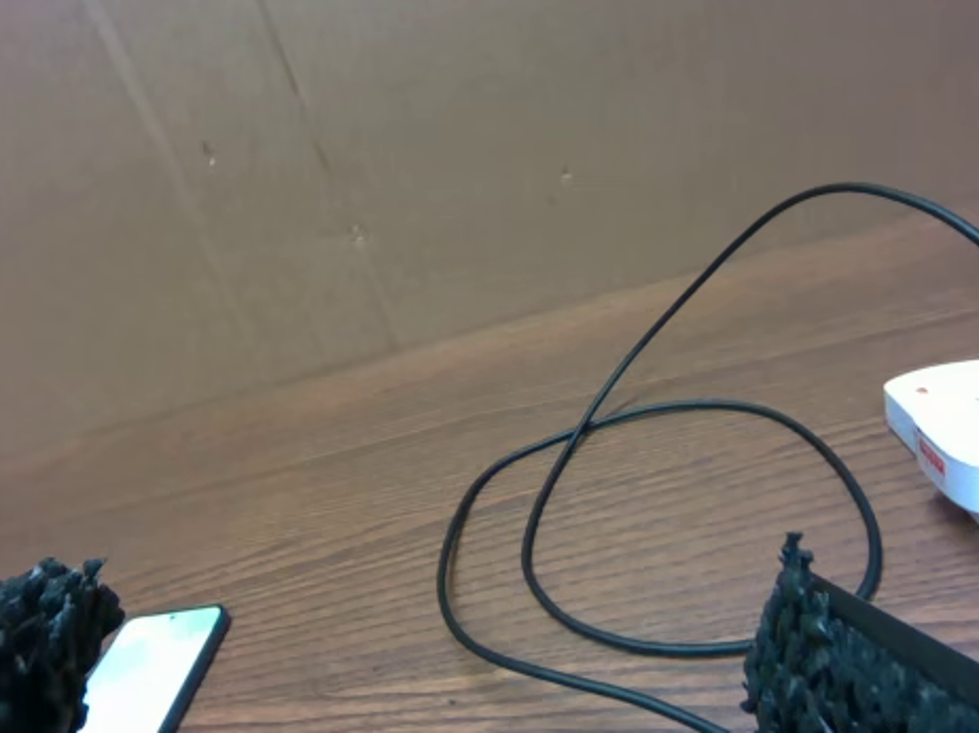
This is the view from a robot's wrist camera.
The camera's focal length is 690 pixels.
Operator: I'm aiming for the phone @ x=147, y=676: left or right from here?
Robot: Left, that's it.
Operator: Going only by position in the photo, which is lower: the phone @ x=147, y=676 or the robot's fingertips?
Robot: The phone @ x=147, y=676 is lower in the photo.
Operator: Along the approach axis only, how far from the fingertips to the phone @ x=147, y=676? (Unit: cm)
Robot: Approx. 19.0 cm.
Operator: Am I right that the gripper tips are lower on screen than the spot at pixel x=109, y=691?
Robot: No.
